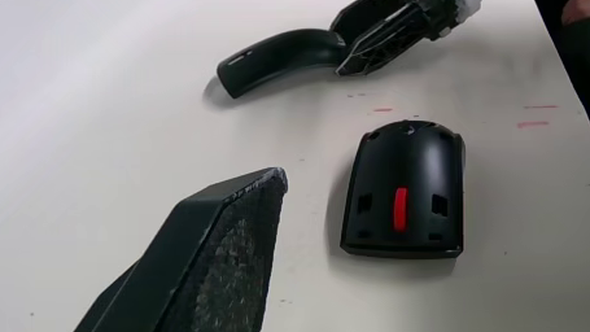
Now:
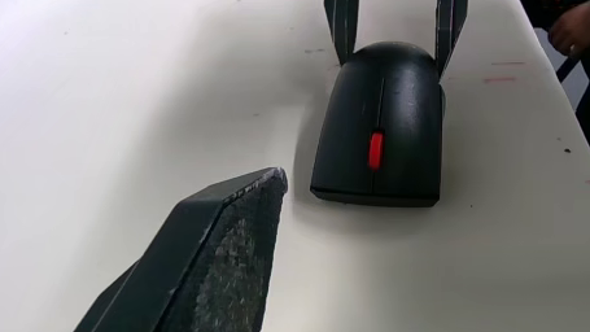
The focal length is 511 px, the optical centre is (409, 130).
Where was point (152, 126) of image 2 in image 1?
[198, 175]
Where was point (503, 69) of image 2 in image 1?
[534, 113]
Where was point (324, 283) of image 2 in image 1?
out of view
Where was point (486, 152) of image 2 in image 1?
[516, 201]
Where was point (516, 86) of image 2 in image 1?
[547, 131]
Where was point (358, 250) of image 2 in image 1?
[389, 303]
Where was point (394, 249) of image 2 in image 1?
[424, 303]
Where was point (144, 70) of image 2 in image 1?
[191, 119]
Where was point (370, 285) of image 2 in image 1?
out of view
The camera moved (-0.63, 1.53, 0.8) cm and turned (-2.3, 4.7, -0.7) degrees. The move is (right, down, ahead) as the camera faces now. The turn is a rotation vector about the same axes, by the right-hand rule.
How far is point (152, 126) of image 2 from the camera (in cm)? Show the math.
In image 1: (198, 175)
Lens distortion: small
With the camera's turn undone = (198, 175) rotated by (2.3, -4.7, 0.7) degrees = (147, 153)
Shift in y = 153 - 126 = 27 px
Pixels from centre = 153 - 130 = 23 px
Depth = (focal length * move down - pixels from centre * move ahead) / shift = (511 * 1.53 - 23 * 0.8) / 27 = (781.83 - 18.4) / 27 = 763.43 / 27 = 28.3 cm
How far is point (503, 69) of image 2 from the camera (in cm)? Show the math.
In image 1: (534, 113)
Lens distortion: small
With the camera's turn undone = (534, 113) rotated by (2.3, -4.7, 0.7) degrees = (491, 94)
Shift in y = 94 - 69 = 25 px
Pixels from centre = 94 - 130 = -36 px
Depth = (focal length * move down - pixels from centre * move ahead) / shift = (511 * 1.53 - (-36) * 0.8) / 25 = (781.83 - (-28.8)) / 25 = 810.63 / 25 = 32.4 cm
